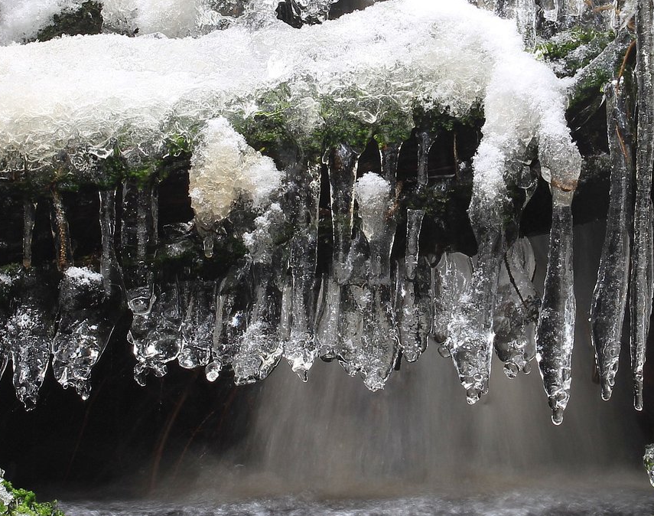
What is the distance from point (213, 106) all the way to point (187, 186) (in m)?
0.33

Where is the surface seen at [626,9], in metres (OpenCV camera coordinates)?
(1.02, -0.84, 2.51)

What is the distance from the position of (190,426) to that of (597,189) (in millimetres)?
3762

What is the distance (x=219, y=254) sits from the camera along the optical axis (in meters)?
2.95

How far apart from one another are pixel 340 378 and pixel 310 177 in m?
3.26

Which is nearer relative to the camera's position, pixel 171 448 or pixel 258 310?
pixel 258 310

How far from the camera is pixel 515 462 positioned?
17.7 feet

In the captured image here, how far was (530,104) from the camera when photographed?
250 cm

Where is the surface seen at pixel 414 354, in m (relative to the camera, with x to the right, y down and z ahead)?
(0.38, 0.41, 3.14)

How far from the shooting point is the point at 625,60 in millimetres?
2503

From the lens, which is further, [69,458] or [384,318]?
[69,458]

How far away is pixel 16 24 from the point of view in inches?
200

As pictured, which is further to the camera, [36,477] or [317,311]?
[36,477]

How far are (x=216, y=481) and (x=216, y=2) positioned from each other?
3.30 metres

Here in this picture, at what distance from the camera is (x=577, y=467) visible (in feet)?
17.3

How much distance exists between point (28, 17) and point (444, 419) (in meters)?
4.17

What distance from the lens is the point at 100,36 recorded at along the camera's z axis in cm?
338

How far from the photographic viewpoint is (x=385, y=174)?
2726mm

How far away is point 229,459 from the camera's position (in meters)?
5.45

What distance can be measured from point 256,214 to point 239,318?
1.80 feet

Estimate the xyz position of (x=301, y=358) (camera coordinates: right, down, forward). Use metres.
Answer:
(-0.10, 0.41, 2.99)
